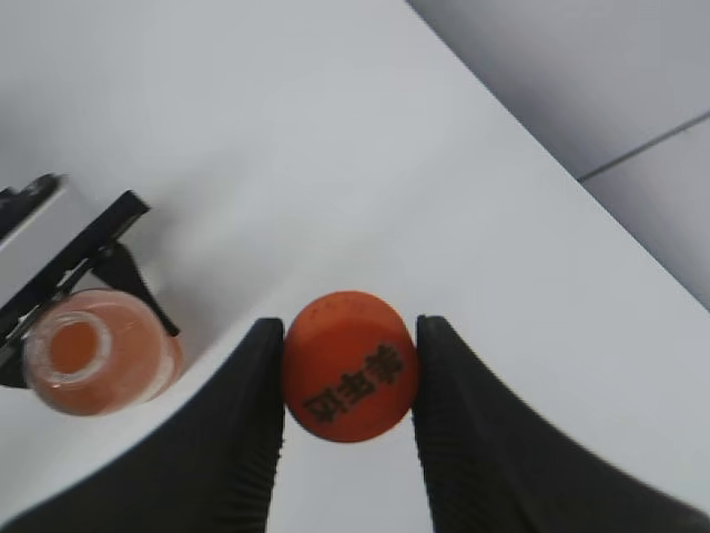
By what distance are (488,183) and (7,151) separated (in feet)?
1.387

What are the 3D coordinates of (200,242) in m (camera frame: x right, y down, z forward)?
(-0.133, -0.003, 0.462)

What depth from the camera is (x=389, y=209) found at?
50.6 cm

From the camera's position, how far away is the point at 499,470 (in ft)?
0.219

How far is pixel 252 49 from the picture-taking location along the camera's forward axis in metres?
0.513

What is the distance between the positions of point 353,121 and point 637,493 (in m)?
0.481

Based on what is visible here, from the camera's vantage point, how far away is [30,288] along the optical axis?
312 millimetres

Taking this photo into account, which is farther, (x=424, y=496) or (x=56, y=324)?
(x=424, y=496)

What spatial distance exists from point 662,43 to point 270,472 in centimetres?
48.2

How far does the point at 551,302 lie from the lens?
1.697ft

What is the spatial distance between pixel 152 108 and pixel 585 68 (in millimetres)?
400

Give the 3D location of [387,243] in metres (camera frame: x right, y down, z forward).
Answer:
(0.027, -0.002, 0.497)

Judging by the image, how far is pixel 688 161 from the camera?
0.503 metres

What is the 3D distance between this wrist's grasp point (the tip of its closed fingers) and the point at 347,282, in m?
0.360

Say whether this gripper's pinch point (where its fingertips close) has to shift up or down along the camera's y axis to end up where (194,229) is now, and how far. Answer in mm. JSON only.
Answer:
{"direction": "up", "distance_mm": 40}

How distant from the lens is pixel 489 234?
1.707ft

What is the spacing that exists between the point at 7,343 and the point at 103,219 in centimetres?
9.2

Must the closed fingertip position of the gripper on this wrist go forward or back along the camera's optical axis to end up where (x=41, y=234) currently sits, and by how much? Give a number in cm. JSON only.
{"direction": "forward", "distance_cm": 14.6}

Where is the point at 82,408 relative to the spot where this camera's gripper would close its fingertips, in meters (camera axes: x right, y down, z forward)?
(-0.119, 0.045, 0.119)

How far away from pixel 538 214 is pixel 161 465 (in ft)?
1.686

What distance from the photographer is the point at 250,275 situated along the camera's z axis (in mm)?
464

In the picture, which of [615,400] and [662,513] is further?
[615,400]

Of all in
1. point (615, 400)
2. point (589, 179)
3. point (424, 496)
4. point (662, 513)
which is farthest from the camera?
point (589, 179)

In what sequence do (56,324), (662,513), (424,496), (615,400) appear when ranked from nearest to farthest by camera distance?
(662,513), (56,324), (424,496), (615,400)

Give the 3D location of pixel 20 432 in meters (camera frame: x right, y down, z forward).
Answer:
(-0.248, 0.137, 0.403)

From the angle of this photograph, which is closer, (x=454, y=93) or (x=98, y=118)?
(x=98, y=118)

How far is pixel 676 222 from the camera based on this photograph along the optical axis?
561mm
